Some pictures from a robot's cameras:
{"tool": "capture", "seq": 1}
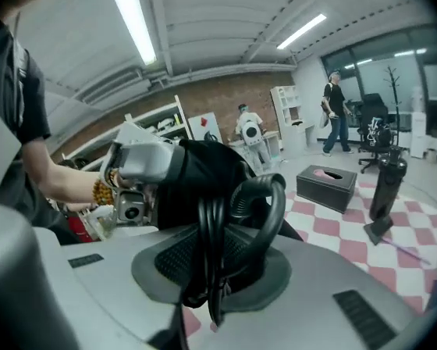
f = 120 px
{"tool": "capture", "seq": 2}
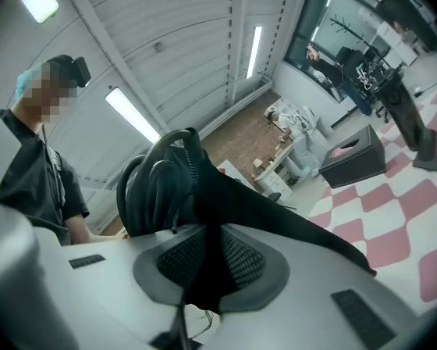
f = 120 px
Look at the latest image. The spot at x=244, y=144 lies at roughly 3248 millimetres from the camera.
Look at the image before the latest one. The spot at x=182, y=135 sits 2312 millimetres from the camera.
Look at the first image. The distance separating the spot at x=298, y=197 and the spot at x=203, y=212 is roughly 489 millimetres.
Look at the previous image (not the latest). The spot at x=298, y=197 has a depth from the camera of 442 millimetres.
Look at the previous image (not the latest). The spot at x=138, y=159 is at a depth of 74 millimetres.
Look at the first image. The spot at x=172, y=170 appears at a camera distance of 65 millimetres.
